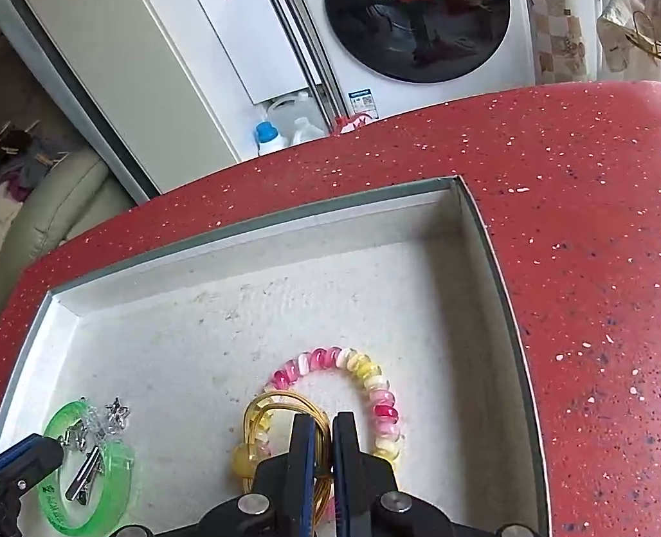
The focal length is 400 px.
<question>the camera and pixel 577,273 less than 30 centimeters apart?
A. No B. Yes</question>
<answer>B</answer>
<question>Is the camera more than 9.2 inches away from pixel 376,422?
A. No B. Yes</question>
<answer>A</answer>
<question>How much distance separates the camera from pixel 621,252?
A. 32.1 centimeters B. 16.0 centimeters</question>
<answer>B</answer>
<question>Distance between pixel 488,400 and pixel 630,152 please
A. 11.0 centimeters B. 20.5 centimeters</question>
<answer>B</answer>
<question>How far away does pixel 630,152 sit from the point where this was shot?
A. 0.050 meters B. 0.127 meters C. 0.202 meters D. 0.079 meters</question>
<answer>C</answer>
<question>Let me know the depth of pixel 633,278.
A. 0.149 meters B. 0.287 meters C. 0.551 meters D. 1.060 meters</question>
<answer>A</answer>
